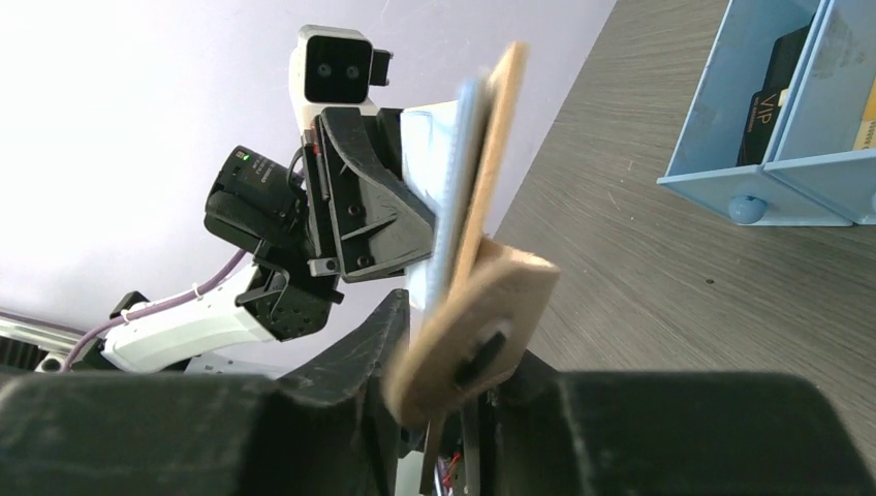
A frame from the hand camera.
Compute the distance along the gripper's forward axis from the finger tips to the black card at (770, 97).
Approx. 0.187 m.
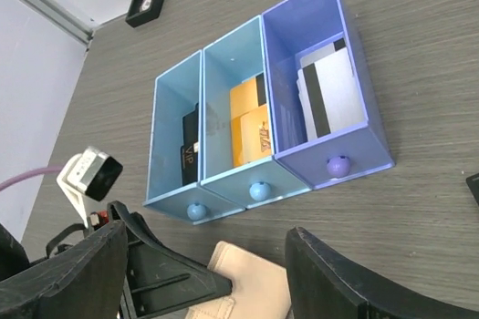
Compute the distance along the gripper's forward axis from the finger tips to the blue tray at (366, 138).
Approx. 0.132 m.
